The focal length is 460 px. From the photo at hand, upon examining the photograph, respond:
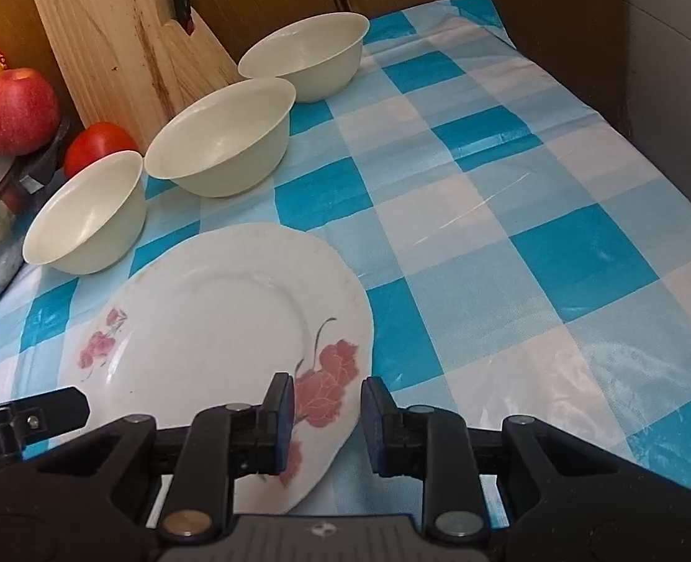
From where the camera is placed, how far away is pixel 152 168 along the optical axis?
29.1 centimetres

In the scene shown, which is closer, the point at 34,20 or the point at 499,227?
the point at 499,227

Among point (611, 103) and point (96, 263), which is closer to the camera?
point (96, 263)

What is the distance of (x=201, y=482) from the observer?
0.215 ft

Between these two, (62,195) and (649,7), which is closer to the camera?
(62,195)

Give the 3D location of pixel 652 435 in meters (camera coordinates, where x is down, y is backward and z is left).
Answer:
(0.058, -0.140, -0.117)

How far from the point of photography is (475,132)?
0.277m

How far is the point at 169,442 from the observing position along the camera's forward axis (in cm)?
8.7

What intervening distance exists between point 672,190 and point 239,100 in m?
0.302

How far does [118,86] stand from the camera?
0.346 metres

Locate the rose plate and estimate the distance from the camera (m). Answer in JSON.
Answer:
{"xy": [220, 320], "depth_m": 0.230}

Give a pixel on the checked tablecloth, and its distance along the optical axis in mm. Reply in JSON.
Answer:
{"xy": [536, 233], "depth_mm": 215}

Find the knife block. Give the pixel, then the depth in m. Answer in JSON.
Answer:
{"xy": [120, 40], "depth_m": 0.312}

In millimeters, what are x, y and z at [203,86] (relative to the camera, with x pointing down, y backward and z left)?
(-164, -354, 119)

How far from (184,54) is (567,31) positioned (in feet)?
1.480

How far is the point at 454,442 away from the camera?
3.26 inches

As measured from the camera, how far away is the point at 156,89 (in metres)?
0.353

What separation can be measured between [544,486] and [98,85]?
0.428 metres

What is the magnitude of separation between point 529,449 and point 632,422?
104mm

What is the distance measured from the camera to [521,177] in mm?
242
